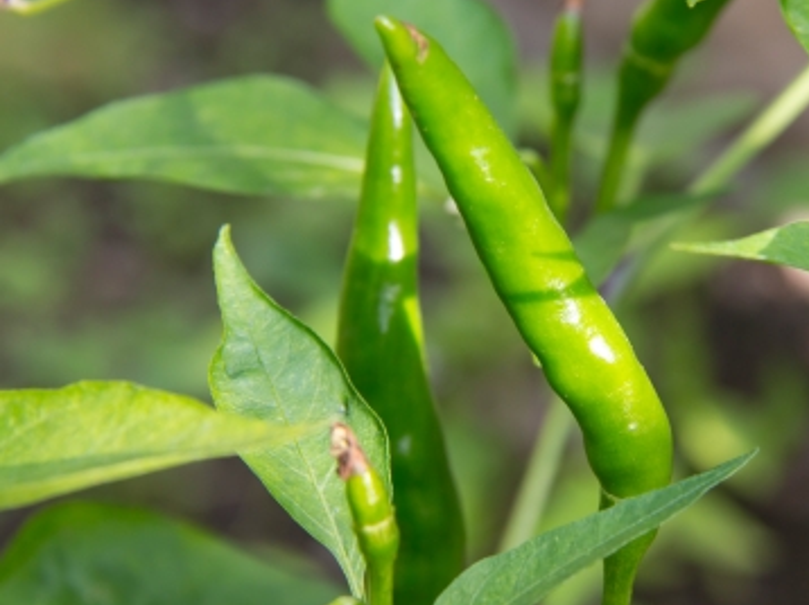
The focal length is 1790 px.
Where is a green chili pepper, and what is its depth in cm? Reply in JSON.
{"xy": [541, 290], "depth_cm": 17.9}
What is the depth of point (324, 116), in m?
0.24
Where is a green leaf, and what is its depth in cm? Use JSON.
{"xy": [290, 396], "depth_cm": 17.3}
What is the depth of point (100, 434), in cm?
15.6
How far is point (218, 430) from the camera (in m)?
0.15
